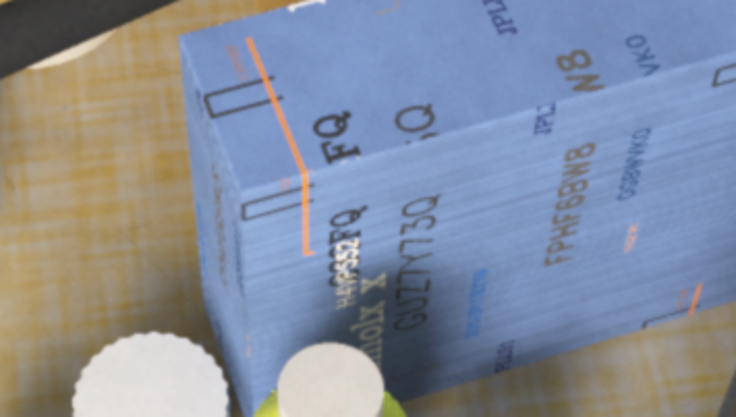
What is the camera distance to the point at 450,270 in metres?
0.59

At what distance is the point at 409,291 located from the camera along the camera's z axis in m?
0.59

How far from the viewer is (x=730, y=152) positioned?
0.59 metres

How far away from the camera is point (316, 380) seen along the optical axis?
528 millimetres
